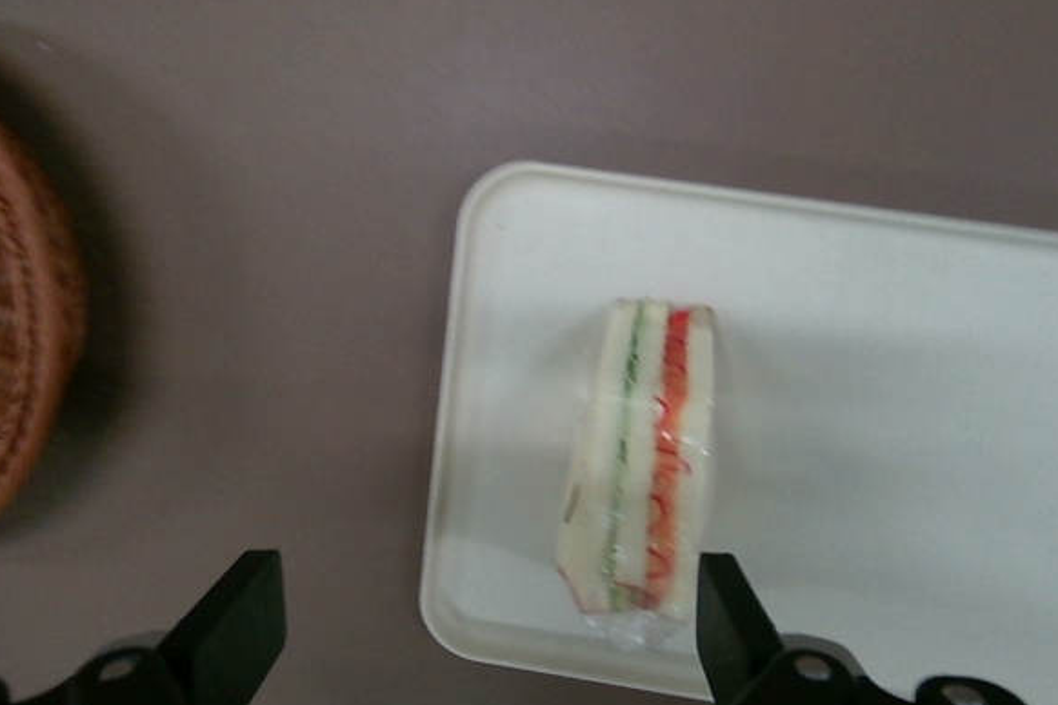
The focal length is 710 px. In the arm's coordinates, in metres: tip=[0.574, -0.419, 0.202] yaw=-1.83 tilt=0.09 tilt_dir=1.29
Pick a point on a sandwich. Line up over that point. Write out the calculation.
Sandwich: at (644, 455)
Going straight down, the gripper lands at: (558, 374)
Error right in the picture: about 0.041 m
Error up in the picture: about -0.020 m
Picture right, in the arm's axes = (cos(yaw), sin(yaw)) = (cos(-1.83), sin(-1.83)) = (-0.256, -0.967)
Picture up, in the arm's axes = (-sin(yaw), cos(yaw)) = (0.967, -0.256)
Move = error right * picture right + error up * picture up = 0.041 * (-0.256, -0.967) + (-0.020) * (0.967, -0.256) = (-0.030, -0.035) m
New position = tip + move = (0.574, -0.419) + (-0.030, -0.035) = (0.544, -0.454) m
Distance to move = sqrt((-0.030)^2 + (-0.035)^2) = 0.046 m
Already lined up (within 0.02 m)? 0.046 >= 0.02, so no
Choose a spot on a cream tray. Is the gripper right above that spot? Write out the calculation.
Cream tray: at (908, 382)
Going straight down, the gripper lands at: (558, 374)
Error right in the picture: about 0.170 m
Error up in the picture: about -0.001 m
Picture right, in the arm's axes = (cos(yaw), sin(yaw)) = (cos(-1.83), sin(-1.83)) = (-0.256, -0.967)
Picture up, in the arm's axes = (-sin(yaw), cos(yaw)) = (0.967, -0.256)
Move = error right * picture right + error up * picture up = 0.170 * (-0.256, -0.967) + (-0.001) * (0.967, -0.256) = (-0.044, -0.164) m
New position = tip + move = (0.574, -0.419) + (-0.044, -0.164) = (0.530, -0.583) m
Distance to move = sqrt((-0.044)^2 + (-0.164)^2) = 0.170 m
Lined up (within 0.02 m)? 0.170 >= 0.02, so no
